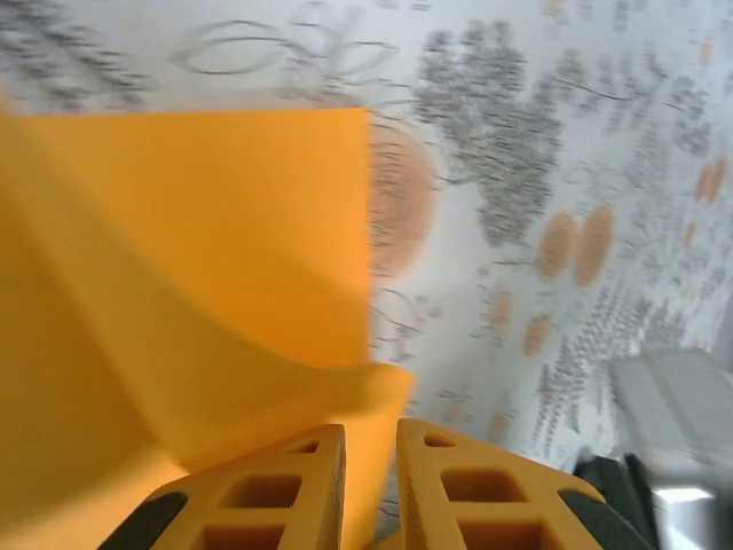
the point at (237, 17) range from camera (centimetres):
8.0
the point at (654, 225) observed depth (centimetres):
27.0
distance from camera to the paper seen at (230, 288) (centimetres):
9.0
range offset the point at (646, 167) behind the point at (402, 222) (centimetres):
11.4
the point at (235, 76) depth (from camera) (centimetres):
8.2
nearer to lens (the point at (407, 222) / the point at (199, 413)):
point at (199, 413)
